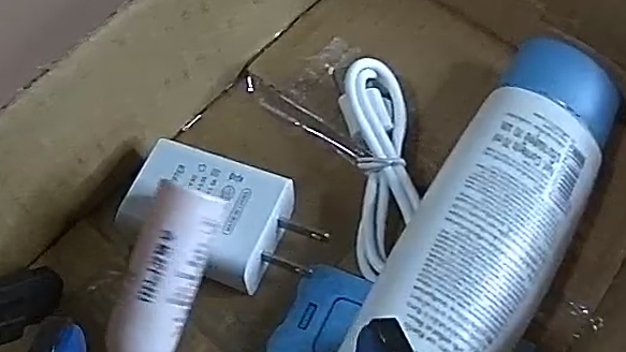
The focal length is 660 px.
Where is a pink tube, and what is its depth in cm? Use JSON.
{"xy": [168, 276], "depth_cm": 18.0}
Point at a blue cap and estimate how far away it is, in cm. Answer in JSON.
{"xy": [564, 85], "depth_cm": 19.3}
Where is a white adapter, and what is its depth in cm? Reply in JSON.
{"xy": [215, 211], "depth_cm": 18.8}
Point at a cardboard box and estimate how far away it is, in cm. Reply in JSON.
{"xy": [106, 60], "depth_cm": 20.3}
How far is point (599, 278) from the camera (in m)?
0.191
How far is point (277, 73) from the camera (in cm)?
24.8
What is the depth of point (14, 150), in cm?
19.4
